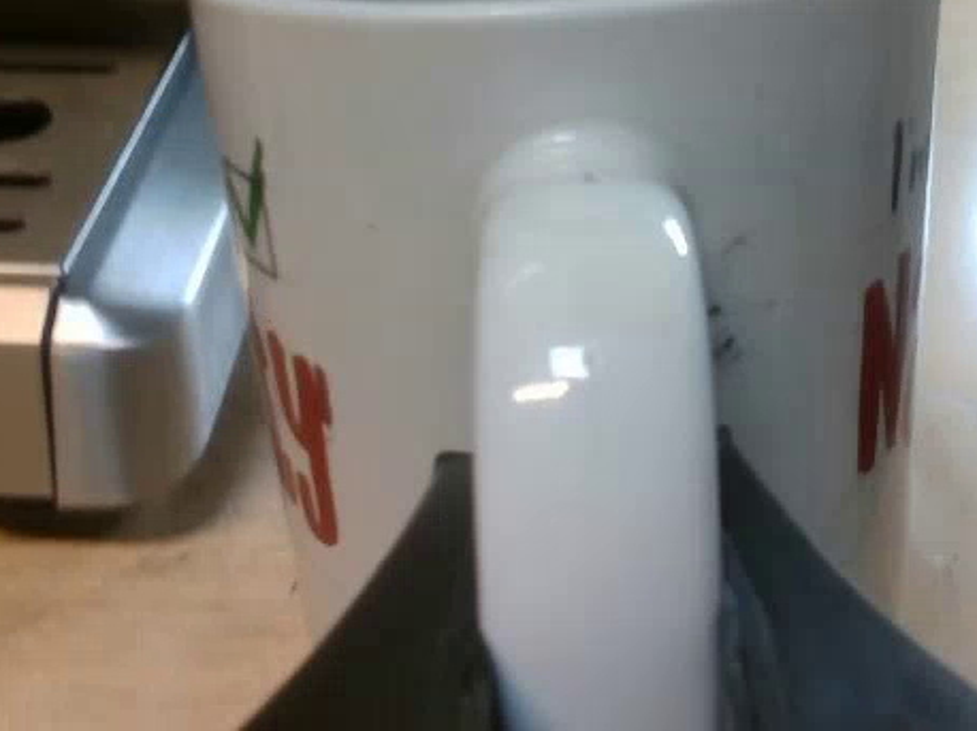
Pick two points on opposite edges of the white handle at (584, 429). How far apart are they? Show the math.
True size ≈ 1.7 cm
Endpoints: (476, 429), (713, 429)
Size in the image = 713 - 476 = 237 px
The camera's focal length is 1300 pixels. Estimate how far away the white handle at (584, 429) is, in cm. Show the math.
Distance from the camera = focal length * true size / size in the image = 1300 * 1.7 / 237 = 9.3 cm
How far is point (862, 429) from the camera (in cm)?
15.3
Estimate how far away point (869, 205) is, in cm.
13.8
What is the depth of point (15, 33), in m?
0.33
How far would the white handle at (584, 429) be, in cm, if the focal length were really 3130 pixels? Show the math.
Distance from the camera = focal length * true size / size in the image = 3130 * 1.7 / 237 = 22.5 cm
